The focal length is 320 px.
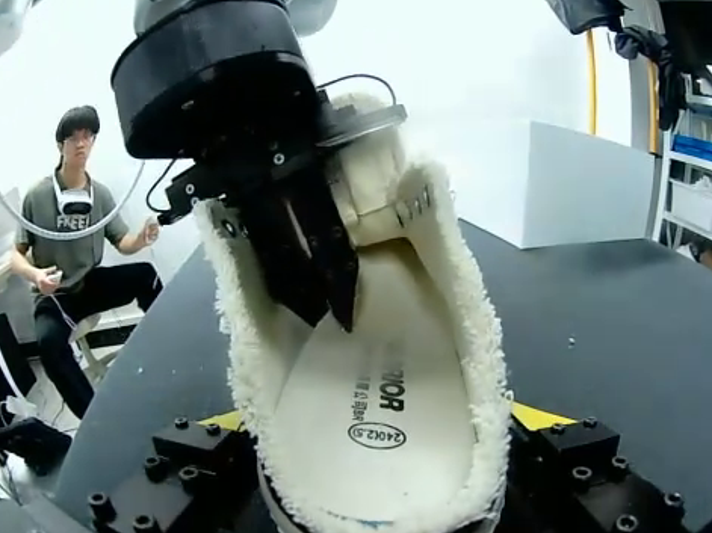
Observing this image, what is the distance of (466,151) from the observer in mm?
394

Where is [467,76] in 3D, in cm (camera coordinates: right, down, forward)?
(53.9, -99.9, 136.0)

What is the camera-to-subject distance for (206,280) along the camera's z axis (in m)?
0.293

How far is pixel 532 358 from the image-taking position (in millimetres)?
153

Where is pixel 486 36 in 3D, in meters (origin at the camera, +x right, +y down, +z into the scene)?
(0.639, -1.254, 1.273)

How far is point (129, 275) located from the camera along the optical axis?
106.0 cm

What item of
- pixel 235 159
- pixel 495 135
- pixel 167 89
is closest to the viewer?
pixel 167 89

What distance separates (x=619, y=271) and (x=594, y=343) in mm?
164

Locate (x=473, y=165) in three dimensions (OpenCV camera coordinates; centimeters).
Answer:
(15.1, -13.6, 38.4)

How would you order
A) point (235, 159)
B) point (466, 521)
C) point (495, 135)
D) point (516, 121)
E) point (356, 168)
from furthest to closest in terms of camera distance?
point (495, 135) > point (516, 121) > point (356, 168) > point (235, 159) > point (466, 521)

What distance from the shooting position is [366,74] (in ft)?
4.346

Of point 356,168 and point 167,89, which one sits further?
point 356,168

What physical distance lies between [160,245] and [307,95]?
5.487 ft

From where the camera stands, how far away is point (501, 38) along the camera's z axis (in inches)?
50.14

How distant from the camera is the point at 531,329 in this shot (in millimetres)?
179

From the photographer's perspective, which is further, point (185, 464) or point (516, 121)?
point (516, 121)

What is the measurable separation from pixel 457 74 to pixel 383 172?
1593mm

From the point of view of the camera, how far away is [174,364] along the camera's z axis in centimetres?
16.9

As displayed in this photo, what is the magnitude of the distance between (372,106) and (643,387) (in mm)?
211

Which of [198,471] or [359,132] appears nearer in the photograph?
[198,471]

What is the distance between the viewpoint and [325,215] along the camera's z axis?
152 mm

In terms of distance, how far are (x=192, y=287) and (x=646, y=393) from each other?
36.0 cm

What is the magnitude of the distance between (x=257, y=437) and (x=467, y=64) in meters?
1.771
